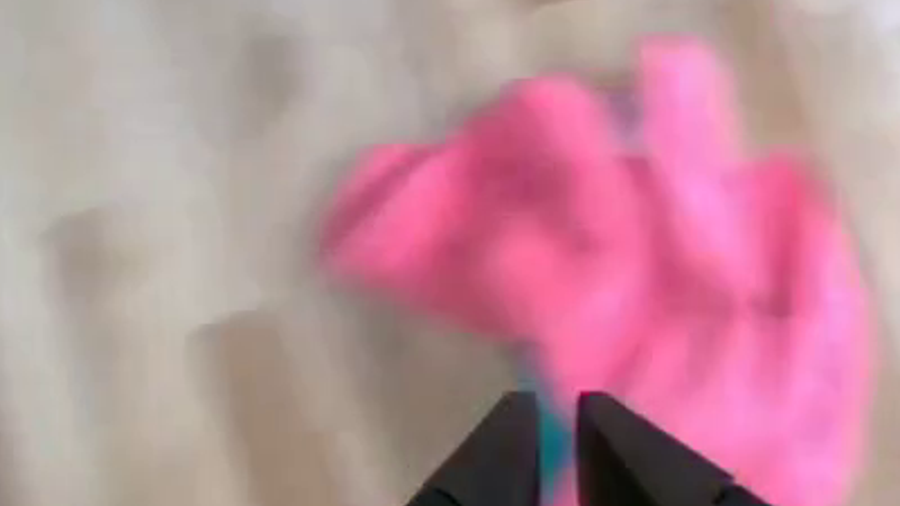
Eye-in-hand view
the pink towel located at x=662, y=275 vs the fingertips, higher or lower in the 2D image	Higher
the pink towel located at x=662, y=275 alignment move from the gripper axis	Right 6 centimetres, then down 4 centimetres
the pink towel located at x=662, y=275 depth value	29 centimetres
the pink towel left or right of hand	Right
